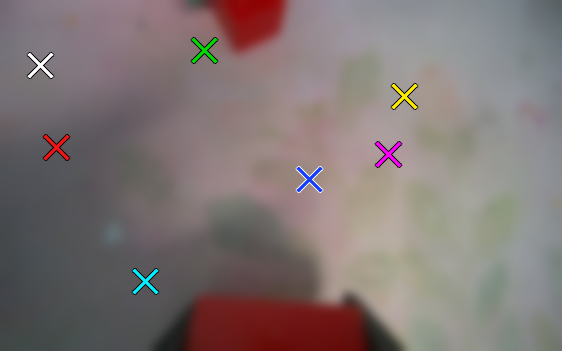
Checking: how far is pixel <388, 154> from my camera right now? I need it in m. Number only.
0.125

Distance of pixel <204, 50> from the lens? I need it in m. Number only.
0.108

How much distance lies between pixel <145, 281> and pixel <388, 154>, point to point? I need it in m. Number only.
0.151

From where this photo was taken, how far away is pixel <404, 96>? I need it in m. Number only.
0.132

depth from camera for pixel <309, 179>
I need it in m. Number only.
0.114

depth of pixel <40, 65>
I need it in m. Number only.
0.093

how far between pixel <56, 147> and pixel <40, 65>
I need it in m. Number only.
0.037

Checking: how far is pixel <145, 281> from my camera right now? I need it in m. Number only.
0.094

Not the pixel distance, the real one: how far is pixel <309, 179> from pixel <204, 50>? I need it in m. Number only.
0.089

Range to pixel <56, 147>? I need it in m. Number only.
0.092

